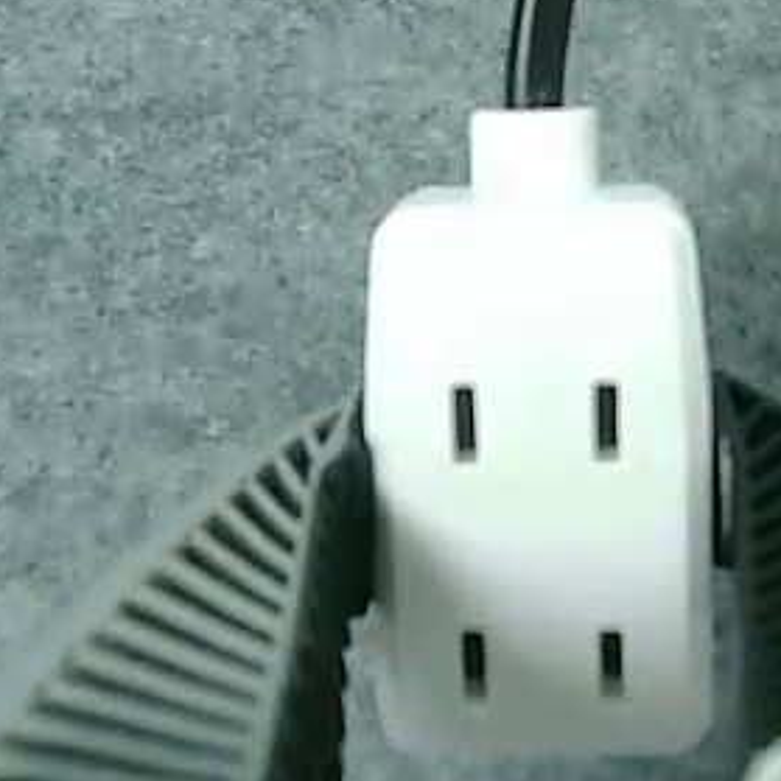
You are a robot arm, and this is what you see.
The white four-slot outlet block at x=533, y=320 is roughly 3.0 centimetres across.
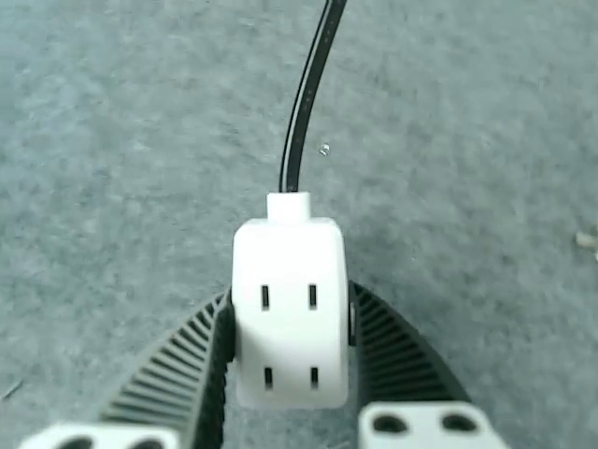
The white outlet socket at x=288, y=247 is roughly 3.0 centimetres across.
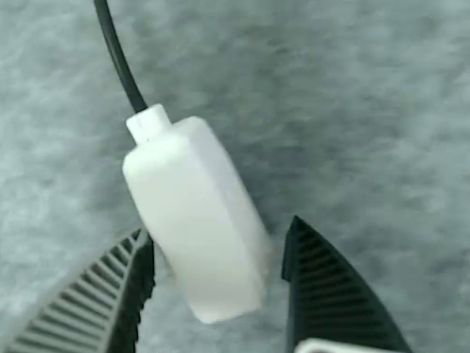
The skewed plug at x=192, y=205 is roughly 2.8 centimetres across.
